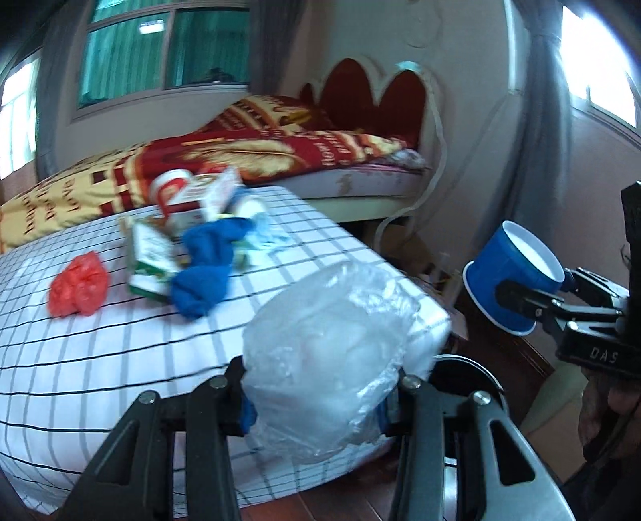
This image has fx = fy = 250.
What's the camera depth reading for pixel (x=425, y=109)?
0.798 m.
Please tell me the depth of pixel (x=321, y=71) as seen from the camera.
1.369 m.
Is pixel (x=203, y=250) farther from the camera than pixel (x=363, y=234)?
Nope.
How far off is pixel (x=260, y=466) from whoever took this picture?
0.148 m.
